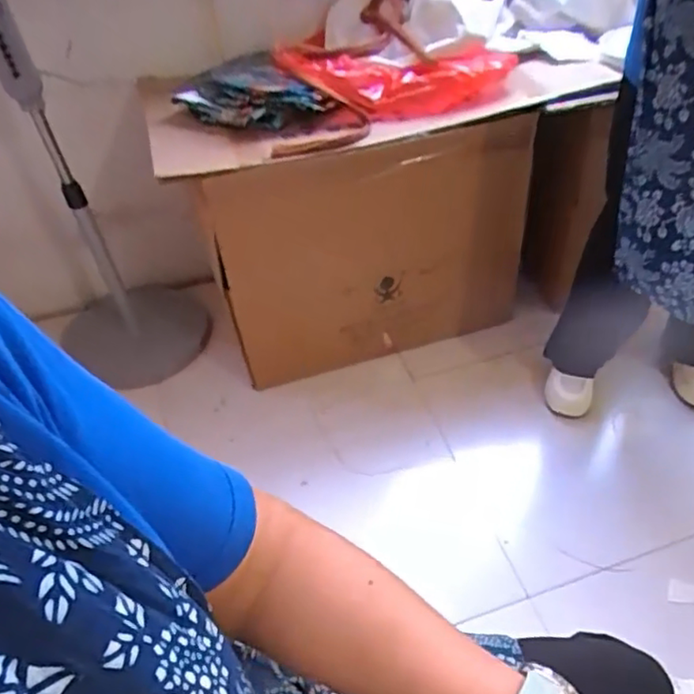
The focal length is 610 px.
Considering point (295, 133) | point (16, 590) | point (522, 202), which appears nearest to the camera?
point (16, 590)

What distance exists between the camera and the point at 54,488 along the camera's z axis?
232mm

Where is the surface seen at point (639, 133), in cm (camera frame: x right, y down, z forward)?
(49.3, -35.6, 103.2)

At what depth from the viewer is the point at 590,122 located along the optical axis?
1355 mm

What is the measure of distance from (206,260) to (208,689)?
143.0cm

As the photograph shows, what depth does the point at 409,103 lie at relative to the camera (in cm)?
129.6

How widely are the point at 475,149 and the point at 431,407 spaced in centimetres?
57.4

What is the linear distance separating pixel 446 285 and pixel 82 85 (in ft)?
3.074

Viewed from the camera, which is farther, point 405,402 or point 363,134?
point 405,402

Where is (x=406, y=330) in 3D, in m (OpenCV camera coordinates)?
(0.152, -0.038, 1.536)

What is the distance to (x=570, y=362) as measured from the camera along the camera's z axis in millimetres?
1423

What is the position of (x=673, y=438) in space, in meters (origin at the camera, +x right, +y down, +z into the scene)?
(0.755, 0.211, 1.362)

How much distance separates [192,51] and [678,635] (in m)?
1.594

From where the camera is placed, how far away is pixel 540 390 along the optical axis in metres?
1.460

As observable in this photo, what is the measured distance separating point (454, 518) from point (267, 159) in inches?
31.78

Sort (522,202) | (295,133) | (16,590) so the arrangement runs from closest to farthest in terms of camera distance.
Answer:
(16,590)
(295,133)
(522,202)

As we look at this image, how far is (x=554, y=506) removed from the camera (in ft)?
4.102

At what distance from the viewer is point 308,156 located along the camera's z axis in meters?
1.226

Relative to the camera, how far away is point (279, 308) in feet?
4.794

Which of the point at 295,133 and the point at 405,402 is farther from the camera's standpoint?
the point at 405,402

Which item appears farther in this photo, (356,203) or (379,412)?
(379,412)

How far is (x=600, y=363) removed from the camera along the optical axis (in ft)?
4.524

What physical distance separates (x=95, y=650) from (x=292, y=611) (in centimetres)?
14.9
